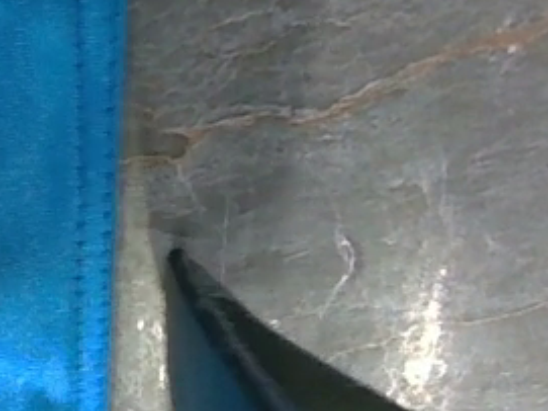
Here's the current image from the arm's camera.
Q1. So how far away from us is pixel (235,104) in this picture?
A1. roughly 133 mm

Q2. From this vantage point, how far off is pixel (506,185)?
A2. roughly 153 mm

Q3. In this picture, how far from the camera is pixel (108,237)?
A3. roughly 141 mm

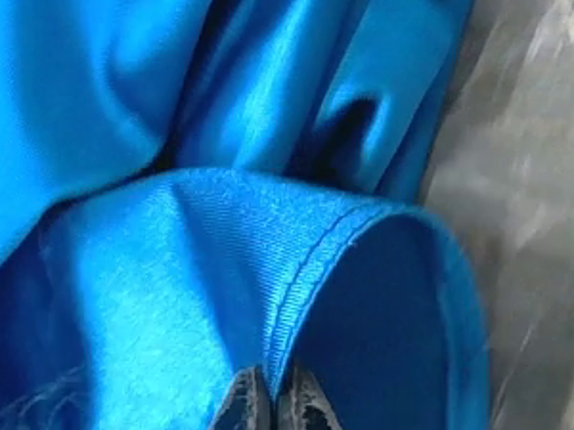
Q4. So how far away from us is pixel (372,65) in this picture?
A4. roughly 170 mm

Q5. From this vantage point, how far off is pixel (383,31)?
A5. roughly 171 mm

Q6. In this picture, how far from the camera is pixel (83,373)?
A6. roughly 186 mm

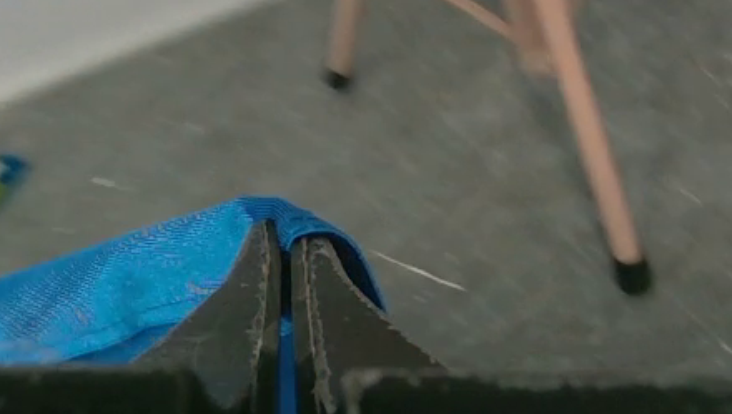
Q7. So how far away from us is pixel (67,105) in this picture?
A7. roughly 682 mm

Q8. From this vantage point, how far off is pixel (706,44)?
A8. roughly 491 mm

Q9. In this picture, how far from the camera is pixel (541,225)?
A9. roughly 470 mm

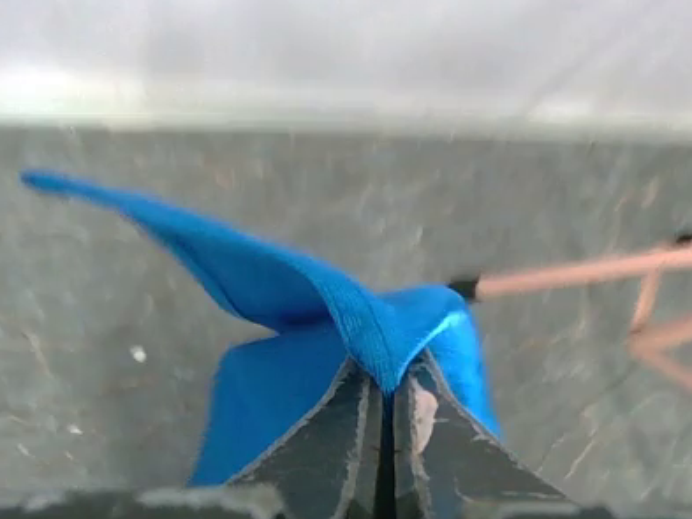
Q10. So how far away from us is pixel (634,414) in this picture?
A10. roughly 613 mm

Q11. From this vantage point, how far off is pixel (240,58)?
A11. roughly 506 mm

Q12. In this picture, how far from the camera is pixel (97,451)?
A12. roughly 434 mm

